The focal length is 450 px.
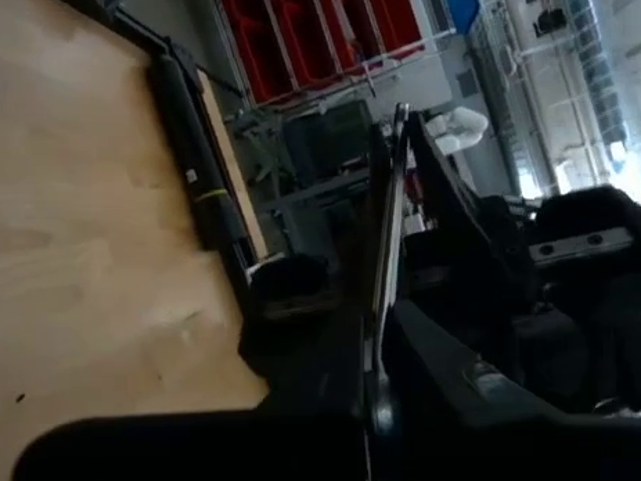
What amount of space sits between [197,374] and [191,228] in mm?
164

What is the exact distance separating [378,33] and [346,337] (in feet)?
11.195

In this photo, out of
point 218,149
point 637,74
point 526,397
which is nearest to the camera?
point 526,397

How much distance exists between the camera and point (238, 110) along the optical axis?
3.475 metres

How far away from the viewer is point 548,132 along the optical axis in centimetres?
393.5

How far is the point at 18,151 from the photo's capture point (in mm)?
294

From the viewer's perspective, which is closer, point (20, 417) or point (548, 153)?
point (20, 417)

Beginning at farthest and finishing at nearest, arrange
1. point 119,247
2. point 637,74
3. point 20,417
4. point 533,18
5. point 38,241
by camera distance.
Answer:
point 533,18
point 637,74
point 119,247
point 38,241
point 20,417

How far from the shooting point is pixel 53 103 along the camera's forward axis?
1.125 ft

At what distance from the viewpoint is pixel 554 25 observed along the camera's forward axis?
3.838 meters

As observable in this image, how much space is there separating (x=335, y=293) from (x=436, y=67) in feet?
12.713

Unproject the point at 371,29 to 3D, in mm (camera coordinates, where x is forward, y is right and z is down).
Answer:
(3138, 362, -1478)

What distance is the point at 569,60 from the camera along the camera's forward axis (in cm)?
375.5

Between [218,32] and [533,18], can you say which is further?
[533,18]

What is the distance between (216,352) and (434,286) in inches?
12.81

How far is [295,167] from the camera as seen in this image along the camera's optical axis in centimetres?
351.8

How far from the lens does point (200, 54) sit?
3.181 metres

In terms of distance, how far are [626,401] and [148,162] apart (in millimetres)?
432

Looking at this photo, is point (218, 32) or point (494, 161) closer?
point (218, 32)

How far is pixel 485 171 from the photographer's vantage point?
433.8 cm

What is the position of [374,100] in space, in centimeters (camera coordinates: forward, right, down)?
(361.9, 43.9, -113.0)

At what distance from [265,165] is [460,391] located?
140.50 inches

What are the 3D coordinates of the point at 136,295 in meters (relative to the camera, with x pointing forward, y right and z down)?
(0.364, -0.148, 0.045)
